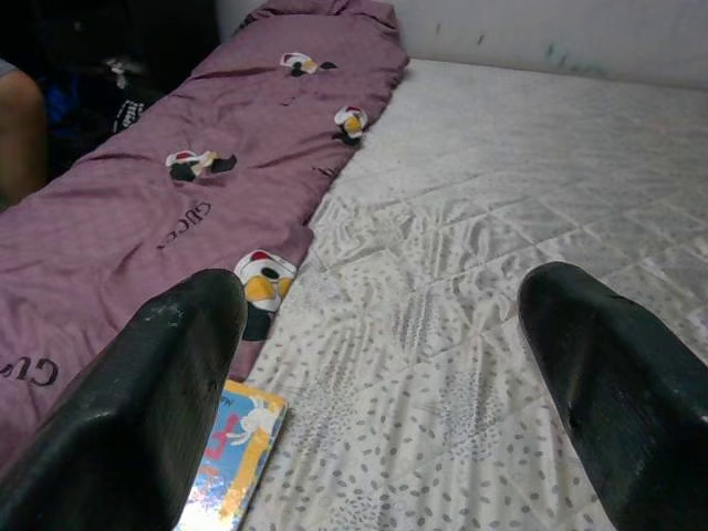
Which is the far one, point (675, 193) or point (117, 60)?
point (117, 60)
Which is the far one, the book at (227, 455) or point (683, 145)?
point (683, 145)
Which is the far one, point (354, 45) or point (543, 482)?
point (354, 45)
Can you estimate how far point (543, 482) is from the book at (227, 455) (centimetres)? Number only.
29.2
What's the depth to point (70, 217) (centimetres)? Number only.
66.5
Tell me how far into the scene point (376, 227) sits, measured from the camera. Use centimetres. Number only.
69.8
